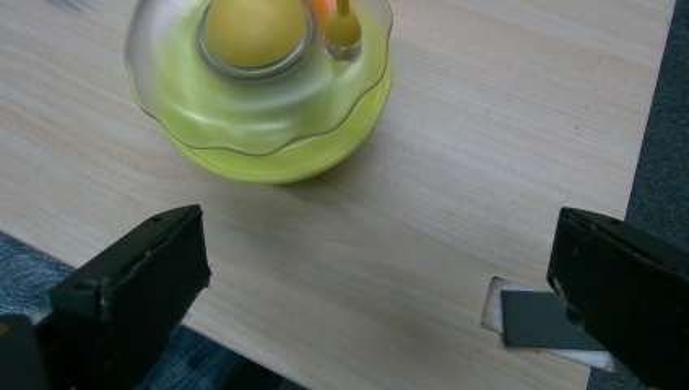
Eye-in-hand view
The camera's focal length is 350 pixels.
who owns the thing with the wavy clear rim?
Can't tell who owns it from the photo.

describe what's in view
A wrist-camera view of a light wood-grain tabletop with a yellow-green round container under a wavy translucent top, a dark flat rectangular piece near the right edge, and two black gripper fingers.

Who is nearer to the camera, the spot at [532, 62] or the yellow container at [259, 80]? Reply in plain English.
Looking at the spot at [532, 62] and the yellow container at [259, 80], the camera sits closer to the yellow container at [259, 80].

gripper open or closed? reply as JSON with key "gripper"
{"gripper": "open"}

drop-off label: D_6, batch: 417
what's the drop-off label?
It's D_6

